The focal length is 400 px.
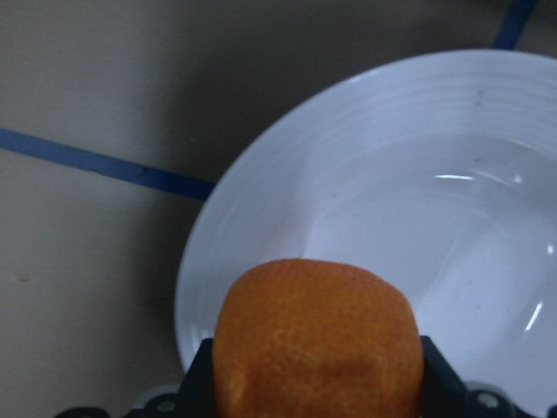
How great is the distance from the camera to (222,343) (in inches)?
5.07

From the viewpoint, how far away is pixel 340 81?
6.88 inches

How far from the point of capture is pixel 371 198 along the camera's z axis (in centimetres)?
18.1

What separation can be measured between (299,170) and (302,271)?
1.78 inches

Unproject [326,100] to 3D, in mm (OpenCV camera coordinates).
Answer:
(17, -40, 147)

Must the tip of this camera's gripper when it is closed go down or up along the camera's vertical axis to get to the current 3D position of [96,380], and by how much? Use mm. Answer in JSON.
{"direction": "down", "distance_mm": 37}

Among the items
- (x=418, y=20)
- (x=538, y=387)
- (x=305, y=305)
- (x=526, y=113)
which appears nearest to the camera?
(x=305, y=305)

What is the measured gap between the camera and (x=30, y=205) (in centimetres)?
19.5

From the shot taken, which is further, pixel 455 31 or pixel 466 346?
pixel 466 346

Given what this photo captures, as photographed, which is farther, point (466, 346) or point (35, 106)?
point (466, 346)

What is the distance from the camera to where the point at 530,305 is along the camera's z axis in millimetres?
186

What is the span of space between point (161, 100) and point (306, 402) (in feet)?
0.447

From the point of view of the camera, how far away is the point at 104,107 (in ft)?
0.593

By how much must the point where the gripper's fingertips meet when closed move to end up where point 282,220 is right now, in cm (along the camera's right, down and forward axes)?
(-1.2, -5.3, 1.8)

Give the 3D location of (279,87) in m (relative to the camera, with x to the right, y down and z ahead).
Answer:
(0.000, -0.054, 0.176)

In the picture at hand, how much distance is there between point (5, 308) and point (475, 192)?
0.240 meters

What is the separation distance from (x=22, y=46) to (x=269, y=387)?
0.173 metres

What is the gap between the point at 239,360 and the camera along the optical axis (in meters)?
0.120

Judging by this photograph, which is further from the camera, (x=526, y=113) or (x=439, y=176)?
(x=439, y=176)

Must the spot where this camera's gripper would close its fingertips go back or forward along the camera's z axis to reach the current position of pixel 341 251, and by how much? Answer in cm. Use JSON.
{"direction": "forward", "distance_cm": 3.0}

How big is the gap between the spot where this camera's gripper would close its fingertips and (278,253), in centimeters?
4.8

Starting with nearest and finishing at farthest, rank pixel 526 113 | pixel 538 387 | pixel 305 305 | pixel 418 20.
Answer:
pixel 305 305 → pixel 526 113 → pixel 418 20 → pixel 538 387

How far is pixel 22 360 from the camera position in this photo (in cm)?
22.1

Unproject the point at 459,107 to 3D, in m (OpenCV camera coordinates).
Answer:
(0.065, -0.038, 0.148)

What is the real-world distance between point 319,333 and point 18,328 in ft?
0.595

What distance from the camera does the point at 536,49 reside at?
170 millimetres

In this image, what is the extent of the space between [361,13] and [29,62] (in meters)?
0.145
